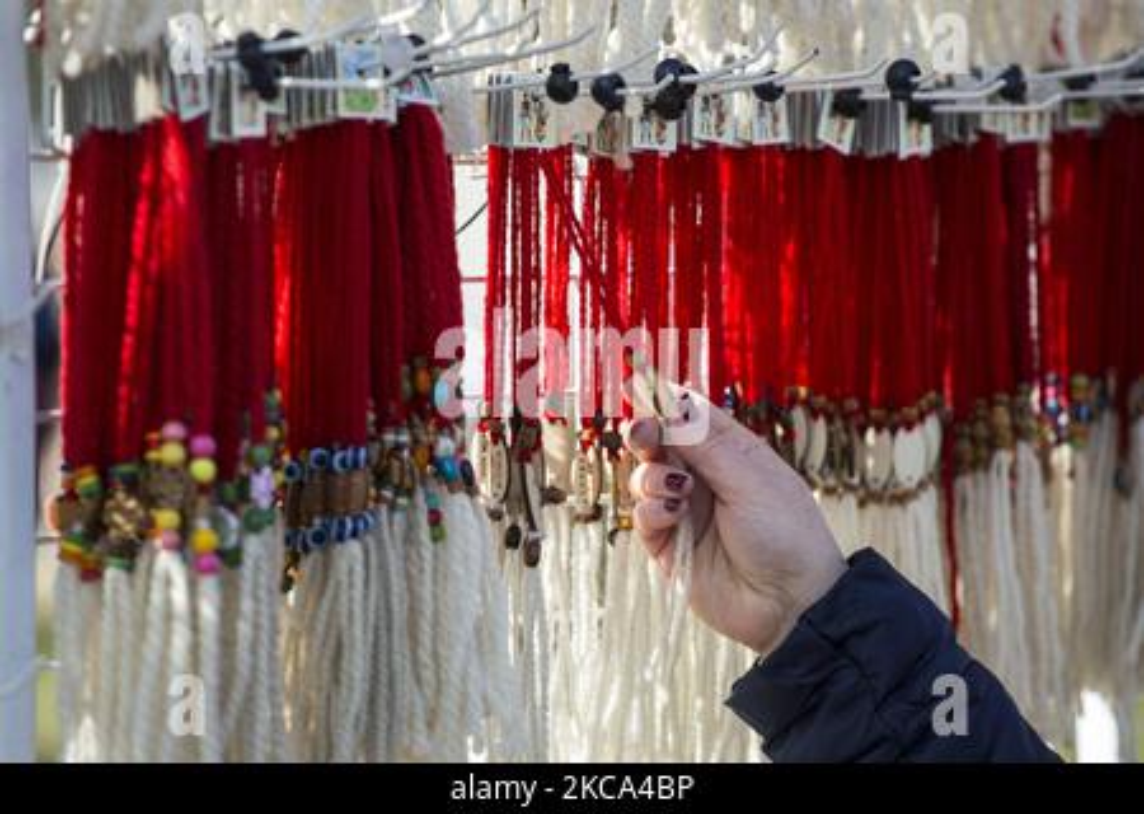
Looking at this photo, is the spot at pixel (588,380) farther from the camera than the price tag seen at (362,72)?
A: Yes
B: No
A: Yes

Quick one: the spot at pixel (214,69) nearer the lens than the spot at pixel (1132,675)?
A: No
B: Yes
B: Yes

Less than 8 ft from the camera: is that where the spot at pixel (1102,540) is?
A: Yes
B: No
A: Yes

